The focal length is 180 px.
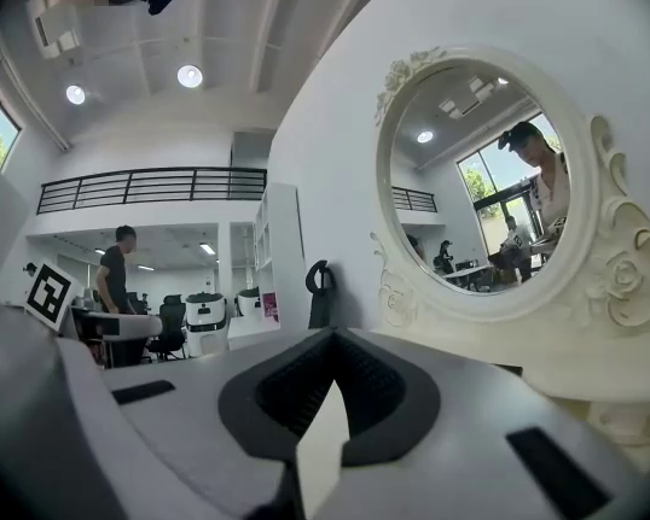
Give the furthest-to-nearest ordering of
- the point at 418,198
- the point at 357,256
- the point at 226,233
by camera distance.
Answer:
the point at 226,233 > the point at 357,256 > the point at 418,198

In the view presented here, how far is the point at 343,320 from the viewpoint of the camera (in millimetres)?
927

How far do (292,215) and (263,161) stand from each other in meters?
3.490

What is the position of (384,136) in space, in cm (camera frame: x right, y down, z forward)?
(18.9, -39.0, 48.6)

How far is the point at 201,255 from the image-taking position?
4.350 metres

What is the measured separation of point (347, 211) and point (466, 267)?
0.555 metres

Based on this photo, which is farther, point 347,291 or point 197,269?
point 197,269

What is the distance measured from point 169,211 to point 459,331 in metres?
4.206

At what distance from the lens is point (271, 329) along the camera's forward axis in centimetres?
126.5

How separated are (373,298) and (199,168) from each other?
4185 millimetres

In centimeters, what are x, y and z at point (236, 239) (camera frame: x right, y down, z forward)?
(-195.7, -42.4, 380.4)

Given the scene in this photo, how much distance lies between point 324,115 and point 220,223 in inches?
118.23

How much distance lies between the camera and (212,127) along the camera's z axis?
3.306 meters

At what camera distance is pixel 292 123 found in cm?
161.6

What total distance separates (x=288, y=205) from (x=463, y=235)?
135.5cm

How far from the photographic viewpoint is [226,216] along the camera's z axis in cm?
324.1

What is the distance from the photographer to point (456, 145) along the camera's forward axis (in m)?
0.332

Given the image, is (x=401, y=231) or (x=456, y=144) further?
(x=401, y=231)

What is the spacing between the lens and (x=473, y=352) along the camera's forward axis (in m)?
0.302

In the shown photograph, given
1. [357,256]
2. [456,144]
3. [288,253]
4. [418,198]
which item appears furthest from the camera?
[288,253]

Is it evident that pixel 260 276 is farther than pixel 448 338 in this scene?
Yes

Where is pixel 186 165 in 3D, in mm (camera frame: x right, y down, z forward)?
(-2999, -1929, 3087)

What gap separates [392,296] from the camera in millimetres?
525
